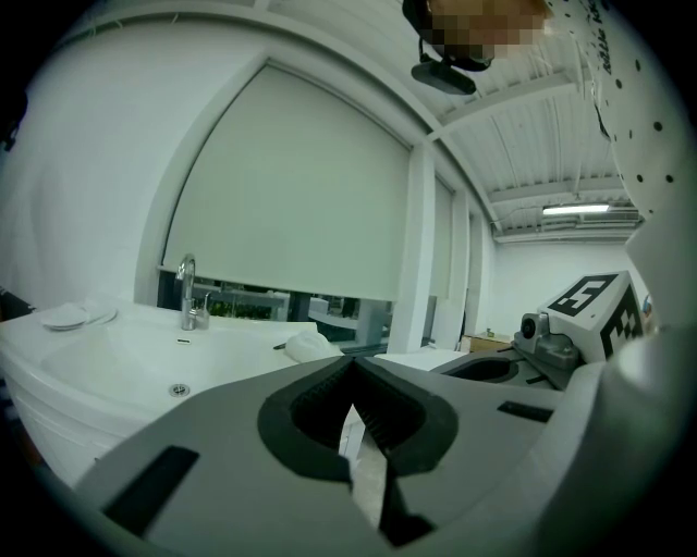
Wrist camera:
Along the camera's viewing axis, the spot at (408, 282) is 4.4ft out.
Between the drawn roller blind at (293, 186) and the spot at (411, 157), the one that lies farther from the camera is the spot at (411, 157).
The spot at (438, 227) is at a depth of 6.0ft.
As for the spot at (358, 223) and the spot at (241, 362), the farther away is the spot at (358, 223).
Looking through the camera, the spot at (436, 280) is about 5.9ft away.
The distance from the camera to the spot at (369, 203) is 3.8ft.
